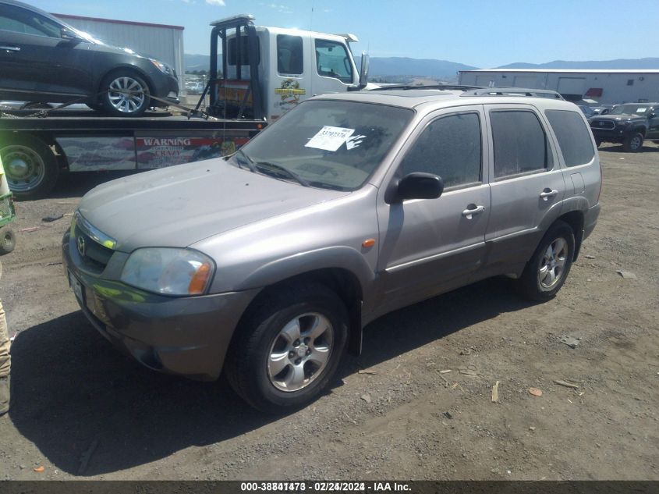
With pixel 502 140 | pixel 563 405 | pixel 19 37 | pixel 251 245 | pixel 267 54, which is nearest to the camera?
pixel 251 245

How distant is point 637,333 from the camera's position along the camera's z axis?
14.8 ft

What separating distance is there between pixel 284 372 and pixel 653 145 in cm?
2566

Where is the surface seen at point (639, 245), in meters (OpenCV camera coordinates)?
(4.21, -0.02, 7.06)

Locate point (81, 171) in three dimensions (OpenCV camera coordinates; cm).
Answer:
(-364, -111, 763)

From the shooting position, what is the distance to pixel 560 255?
4.98 m

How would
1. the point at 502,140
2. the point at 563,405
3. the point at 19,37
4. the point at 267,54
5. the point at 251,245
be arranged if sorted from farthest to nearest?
the point at 267,54, the point at 19,37, the point at 502,140, the point at 563,405, the point at 251,245

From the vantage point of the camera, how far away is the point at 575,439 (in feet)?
10.1

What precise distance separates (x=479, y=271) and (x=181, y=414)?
8.01 ft

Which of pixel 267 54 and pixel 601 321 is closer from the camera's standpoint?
pixel 601 321

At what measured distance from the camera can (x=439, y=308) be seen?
4742 mm

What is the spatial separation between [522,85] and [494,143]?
1801 inches

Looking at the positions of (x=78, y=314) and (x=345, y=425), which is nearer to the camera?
(x=345, y=425)

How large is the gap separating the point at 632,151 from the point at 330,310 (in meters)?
20.1

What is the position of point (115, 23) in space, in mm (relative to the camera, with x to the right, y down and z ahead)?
(-9012, -9372, 21828)

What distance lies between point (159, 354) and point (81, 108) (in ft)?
24.4

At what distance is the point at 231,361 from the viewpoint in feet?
9.26

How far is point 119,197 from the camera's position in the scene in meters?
3.35

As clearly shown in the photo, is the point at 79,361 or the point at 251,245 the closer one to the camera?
the point at 251,245

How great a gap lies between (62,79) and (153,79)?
4.19 ft

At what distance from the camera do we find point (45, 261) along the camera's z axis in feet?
17.1

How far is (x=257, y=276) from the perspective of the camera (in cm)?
267

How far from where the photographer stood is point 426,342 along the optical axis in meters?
4.11
